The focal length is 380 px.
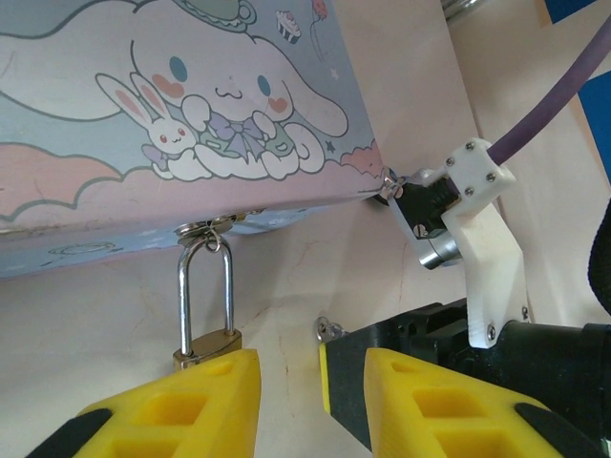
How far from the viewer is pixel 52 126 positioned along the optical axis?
83mm

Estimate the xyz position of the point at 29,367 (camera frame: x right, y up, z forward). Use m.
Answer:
(-0.094, -0.048, 0.127)

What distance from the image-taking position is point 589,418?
4.39 inches

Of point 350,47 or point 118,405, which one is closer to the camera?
point 118,405

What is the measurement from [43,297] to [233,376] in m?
0.100

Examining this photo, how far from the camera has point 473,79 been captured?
664 millimetres

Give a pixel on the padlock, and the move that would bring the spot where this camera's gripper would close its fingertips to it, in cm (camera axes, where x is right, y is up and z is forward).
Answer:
[205,345], offset (-4.3, -1.3, 6.0)

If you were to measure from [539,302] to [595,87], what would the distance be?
0.330 meters

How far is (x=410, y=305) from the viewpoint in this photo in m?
0.305

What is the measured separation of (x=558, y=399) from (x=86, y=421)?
5.19 inches

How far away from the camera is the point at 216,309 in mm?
182

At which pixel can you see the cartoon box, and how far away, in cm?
(191,124), 11.0 cm

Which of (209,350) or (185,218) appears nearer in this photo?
(185,218)

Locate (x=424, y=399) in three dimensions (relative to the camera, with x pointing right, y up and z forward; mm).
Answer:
(22, -32, 71)

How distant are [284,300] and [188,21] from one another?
14.5 cm

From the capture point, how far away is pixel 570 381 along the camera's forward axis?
118 millimetres

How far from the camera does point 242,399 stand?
74mm

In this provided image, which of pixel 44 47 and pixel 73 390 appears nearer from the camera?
pixel 44 47

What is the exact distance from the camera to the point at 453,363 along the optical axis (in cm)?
13.6
